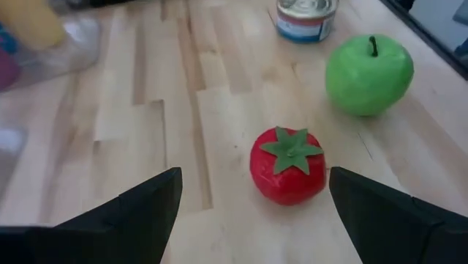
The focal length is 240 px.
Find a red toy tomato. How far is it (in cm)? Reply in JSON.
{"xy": [288, 171], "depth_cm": 17.8}
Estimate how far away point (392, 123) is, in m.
0.26
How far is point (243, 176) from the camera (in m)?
0.24
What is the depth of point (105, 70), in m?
0.35
